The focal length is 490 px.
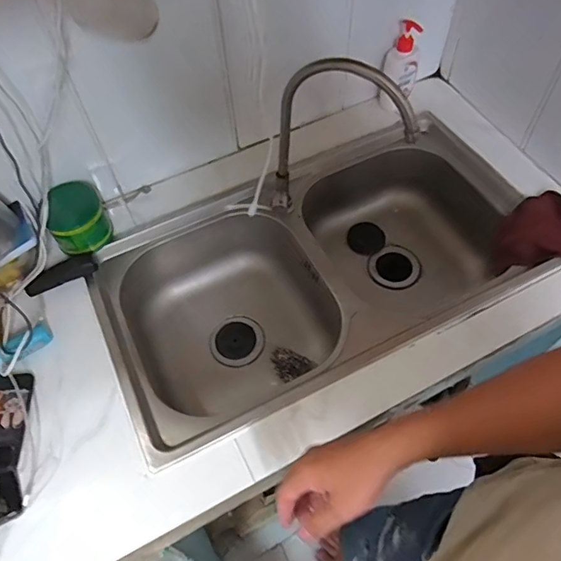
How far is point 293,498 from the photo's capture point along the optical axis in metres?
0.506

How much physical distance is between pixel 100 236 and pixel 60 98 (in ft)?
0.768

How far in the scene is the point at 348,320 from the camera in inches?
31.41

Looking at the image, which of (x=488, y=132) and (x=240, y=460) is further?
(x=488, y=132)

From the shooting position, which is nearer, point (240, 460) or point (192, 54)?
point (240, 460)

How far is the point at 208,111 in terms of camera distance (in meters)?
0.866

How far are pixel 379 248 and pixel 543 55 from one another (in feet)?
1.476

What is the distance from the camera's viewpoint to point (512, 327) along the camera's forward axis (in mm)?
762

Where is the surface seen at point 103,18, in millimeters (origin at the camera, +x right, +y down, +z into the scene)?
(-224, -331, 612)

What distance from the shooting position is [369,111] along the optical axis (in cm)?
96.9

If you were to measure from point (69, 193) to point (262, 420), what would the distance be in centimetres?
48.2

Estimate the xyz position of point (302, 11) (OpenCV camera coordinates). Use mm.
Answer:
(34, -421, 763)

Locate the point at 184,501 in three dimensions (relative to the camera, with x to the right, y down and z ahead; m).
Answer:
(-0.129, 0.296, 0.661)

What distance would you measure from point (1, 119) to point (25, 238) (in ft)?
0.639

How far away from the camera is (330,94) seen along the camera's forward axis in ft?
3.125

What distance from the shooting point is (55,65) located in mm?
685

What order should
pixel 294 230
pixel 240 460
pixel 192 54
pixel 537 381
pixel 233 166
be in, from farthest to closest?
pixel 233 166 → pixel 294 230 → pixel 192 54 → pixel 240 460 → pixel 537 381

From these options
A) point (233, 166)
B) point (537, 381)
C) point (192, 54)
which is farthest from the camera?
point (233, 166)

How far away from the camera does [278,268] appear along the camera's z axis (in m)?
0.962

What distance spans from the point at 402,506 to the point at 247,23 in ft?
2.487

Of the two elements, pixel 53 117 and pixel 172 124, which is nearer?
pixel 53 117

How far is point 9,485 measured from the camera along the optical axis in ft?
2.164

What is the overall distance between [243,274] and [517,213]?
1.674ft
